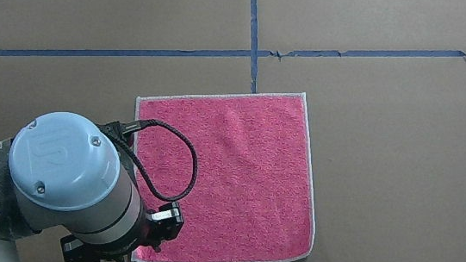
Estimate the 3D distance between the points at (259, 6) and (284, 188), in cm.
29.2
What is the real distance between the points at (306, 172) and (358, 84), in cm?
15.7
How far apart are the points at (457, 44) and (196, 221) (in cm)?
46.7
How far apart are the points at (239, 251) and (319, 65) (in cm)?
29.8
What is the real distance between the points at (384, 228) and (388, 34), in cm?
29.3
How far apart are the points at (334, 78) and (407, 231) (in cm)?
24.3
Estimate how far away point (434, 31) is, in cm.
91.5
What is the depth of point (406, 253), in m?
0.794
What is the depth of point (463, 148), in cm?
85.1
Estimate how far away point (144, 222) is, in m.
0.629
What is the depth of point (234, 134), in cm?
84.5
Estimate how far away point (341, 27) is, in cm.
91.9
